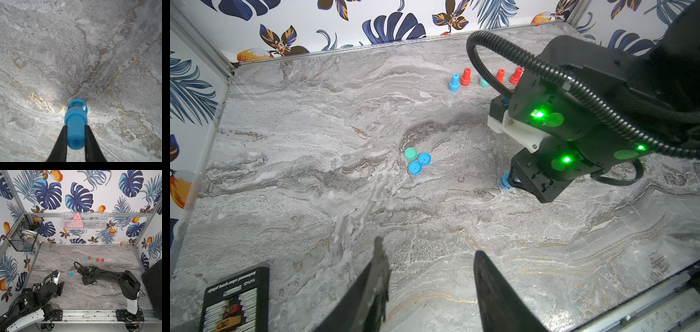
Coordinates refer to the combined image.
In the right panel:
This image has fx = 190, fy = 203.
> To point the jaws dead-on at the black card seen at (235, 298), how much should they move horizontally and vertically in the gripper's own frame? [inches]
Roughly 10.3 inches left and 7.2 inches down.
